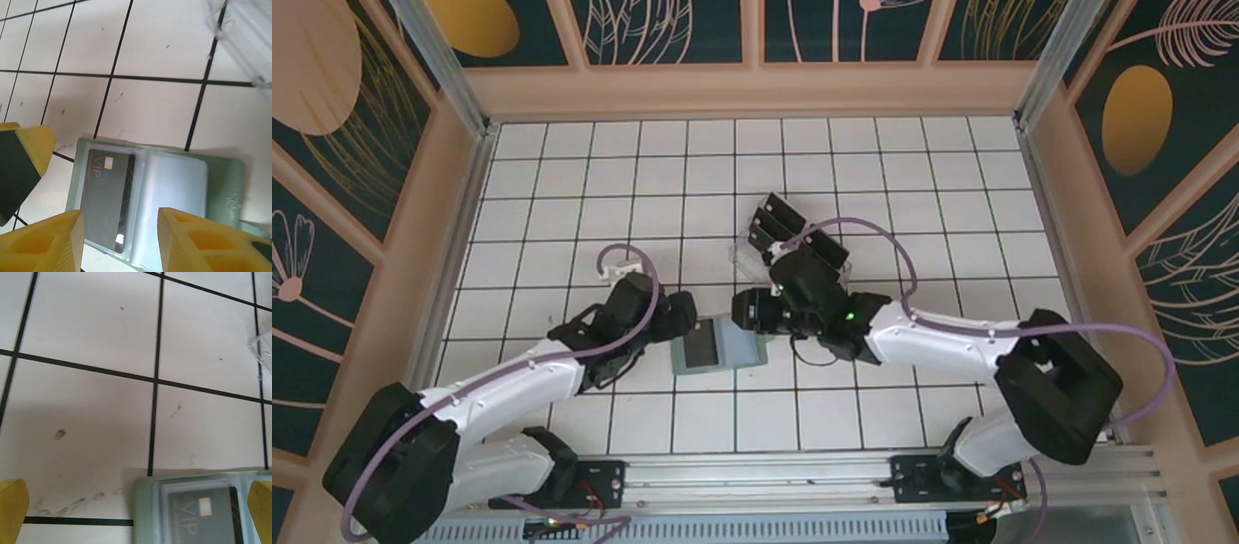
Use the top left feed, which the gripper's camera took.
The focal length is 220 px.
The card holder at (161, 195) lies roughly 10.0 centimeters from the fingertips.
